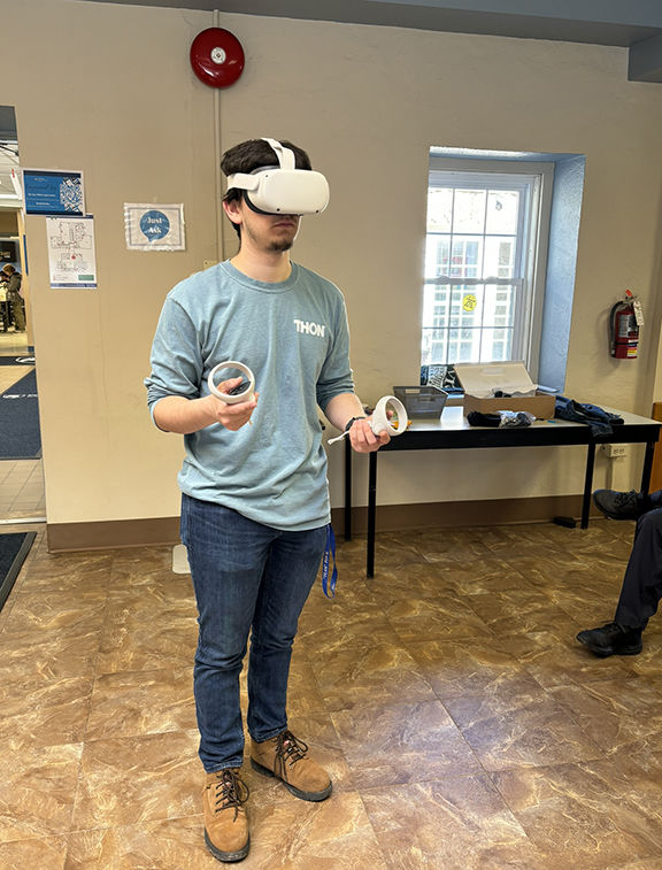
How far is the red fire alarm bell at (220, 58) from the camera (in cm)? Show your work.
Edge pixels: (216, 27), (216, 89)
Physical size ~ 29.3 cm
Apparent size = 89 - 27 = 62 px
Focal length ~ 700 px
Distance = focal length * physical size / apparent size = 700 * 29.3 / 62 = 330.8 cm
